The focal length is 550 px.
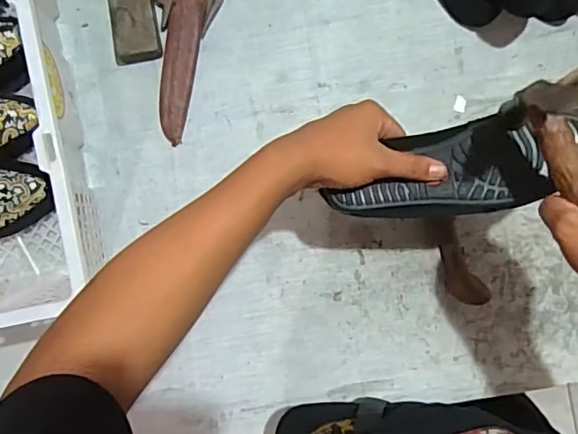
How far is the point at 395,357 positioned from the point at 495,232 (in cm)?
19.2

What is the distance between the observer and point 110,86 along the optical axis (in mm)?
681

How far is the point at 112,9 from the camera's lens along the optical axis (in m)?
0.654

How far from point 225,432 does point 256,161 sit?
383mm

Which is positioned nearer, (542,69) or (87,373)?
(87,373)

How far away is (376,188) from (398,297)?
0.220 metres

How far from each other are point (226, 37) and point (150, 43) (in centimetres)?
9.3

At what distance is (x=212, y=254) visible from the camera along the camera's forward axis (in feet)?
1.386

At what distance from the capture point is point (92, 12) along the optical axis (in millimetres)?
677

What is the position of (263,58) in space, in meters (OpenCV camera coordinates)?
(-0.033, -0.196, 0.675)

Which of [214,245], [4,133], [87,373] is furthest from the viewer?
[4,133]

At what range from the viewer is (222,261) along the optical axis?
432 mm

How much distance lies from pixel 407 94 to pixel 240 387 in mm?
412

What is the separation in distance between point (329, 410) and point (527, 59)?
47.3 centimetres

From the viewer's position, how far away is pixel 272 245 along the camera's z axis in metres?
0.671

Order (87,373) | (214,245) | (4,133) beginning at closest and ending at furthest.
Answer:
(87,373), (214,245), (4,133)

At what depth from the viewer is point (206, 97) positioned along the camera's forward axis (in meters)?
0.672

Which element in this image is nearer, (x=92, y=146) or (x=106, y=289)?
(x=106, y=289)

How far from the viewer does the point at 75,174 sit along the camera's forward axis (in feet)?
2.203

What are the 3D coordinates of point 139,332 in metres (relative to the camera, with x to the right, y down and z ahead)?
(-0.104, 0.079, 0.376)

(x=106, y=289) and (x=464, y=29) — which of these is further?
(x=464, y=29)

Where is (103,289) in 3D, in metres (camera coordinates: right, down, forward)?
(-0.131, 0.051, 0.384)

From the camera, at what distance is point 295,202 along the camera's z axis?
2.234ft
